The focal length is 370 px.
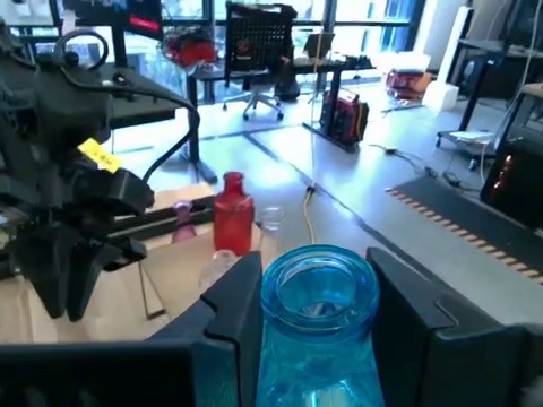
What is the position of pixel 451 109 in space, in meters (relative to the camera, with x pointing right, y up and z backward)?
(2.268, 1.187, -4.560)

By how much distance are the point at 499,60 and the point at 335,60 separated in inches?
55.46

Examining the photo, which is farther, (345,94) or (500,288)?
(345,94)

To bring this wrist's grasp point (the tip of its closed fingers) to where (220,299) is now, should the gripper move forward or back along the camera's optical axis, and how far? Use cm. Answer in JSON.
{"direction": "back", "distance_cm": 3.5}

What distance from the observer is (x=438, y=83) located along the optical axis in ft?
14.744

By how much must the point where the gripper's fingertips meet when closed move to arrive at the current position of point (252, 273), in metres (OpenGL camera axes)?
(-0.017, 0.002, 0.021)

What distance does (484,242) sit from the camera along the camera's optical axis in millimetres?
2352

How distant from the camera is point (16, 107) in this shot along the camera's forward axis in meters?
0.367

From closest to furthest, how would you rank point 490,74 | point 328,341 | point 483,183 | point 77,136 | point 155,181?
point 328,341, point 77,136, point 155,181, point 483,183, point 490,74

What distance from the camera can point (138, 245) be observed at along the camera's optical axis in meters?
0.423

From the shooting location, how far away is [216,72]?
239.7 cm

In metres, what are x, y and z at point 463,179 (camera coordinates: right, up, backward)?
(1.616, 0.205, -3.057)

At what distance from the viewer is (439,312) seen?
0.068 m

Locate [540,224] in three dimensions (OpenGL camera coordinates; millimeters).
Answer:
(1830, -143, -2452)

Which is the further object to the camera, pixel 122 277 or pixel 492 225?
pixel 492 225

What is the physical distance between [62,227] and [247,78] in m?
2.253

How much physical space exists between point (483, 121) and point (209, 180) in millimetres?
2976

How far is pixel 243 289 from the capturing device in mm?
78

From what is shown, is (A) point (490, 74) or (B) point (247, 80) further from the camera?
(A) point (490, 74)

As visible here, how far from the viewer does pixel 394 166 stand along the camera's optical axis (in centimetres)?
321.6

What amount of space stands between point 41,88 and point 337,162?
302.9 cm

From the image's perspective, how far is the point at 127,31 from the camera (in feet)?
3.604

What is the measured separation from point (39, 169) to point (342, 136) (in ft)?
11.055

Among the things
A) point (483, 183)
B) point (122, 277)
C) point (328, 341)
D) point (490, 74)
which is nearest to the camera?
point (328, 341)

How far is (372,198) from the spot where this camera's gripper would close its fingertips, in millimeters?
2743

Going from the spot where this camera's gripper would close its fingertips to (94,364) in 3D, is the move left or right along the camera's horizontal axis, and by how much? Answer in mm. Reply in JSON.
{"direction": "left", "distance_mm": 29}

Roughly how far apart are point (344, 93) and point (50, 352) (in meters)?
3.728
